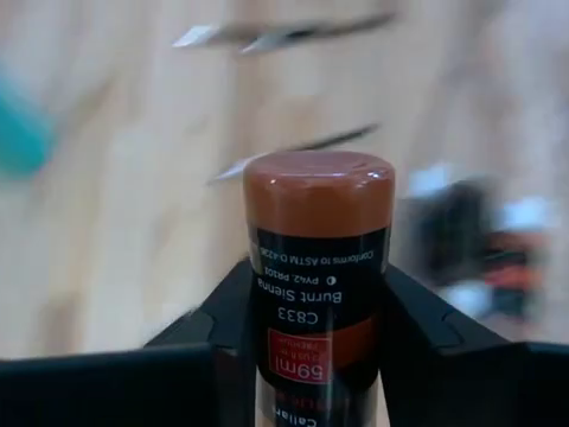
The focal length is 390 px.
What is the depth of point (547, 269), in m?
0.296
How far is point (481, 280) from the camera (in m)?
0.292
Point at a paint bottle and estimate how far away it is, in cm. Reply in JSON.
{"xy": [319, 193], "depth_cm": 7.1}
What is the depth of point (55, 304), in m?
0.283
